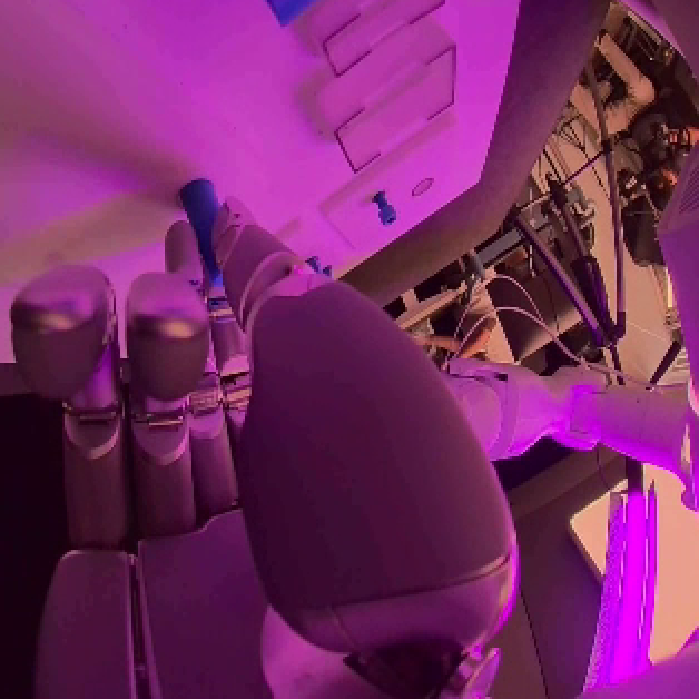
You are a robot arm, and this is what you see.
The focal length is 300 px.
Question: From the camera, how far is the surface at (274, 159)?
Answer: About 0.141 meters from the camera.

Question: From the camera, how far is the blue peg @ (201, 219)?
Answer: About 0.110 meters from the camera.

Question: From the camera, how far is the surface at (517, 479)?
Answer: About 2.842 meters from the camera.

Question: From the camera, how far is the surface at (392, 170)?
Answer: About 0.201 meters from the camera.

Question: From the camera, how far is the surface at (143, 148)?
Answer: About 0.089 meters from the camera.

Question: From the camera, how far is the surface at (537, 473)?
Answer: About 2.778 meters from the camera.

